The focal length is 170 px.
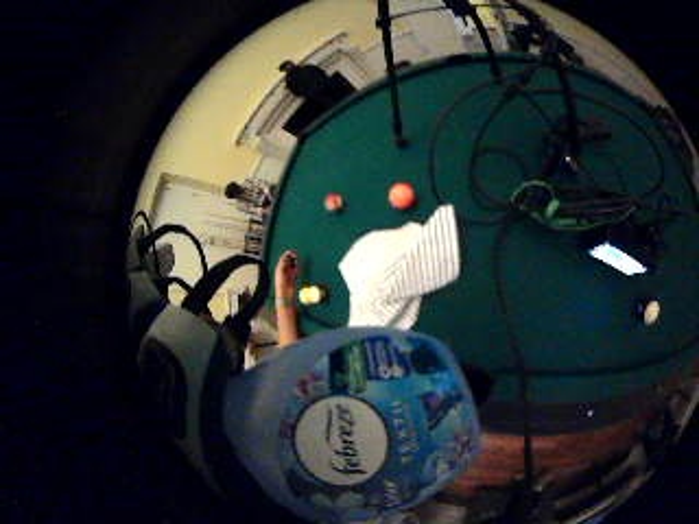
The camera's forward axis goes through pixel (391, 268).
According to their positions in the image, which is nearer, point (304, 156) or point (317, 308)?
point (317, 308)

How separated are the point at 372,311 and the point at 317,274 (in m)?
0.289

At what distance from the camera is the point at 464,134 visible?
1.054 ft

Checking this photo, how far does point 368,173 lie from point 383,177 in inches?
3.03

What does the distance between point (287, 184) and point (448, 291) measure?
125.5 centimetres

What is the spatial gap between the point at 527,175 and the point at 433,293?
1.027ft

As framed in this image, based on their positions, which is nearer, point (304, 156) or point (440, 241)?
point (440, 241)

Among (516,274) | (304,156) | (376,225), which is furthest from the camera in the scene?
(304,156)

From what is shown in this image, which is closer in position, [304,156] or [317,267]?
[317,267]

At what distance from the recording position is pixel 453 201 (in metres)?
0.327

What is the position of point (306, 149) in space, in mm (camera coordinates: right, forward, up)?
(-593, 912, 836)

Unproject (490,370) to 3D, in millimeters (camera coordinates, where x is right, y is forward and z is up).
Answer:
(187, 248, -193)

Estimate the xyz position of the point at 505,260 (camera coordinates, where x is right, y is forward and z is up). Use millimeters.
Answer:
(207, 261, 13)

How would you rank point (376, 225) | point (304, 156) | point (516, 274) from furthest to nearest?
point (304, 156) → point (376, 225) → point (516, 274)

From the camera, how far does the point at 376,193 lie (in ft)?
1.462

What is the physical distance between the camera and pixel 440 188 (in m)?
0.347

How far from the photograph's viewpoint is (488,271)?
0.278 meters

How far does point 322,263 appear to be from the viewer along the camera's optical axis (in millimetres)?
533

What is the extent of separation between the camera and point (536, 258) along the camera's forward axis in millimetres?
229

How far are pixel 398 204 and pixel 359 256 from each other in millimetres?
157

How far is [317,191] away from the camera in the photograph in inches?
25.53

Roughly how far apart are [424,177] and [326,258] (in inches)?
15.06

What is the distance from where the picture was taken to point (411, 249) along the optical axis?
0.944 ft
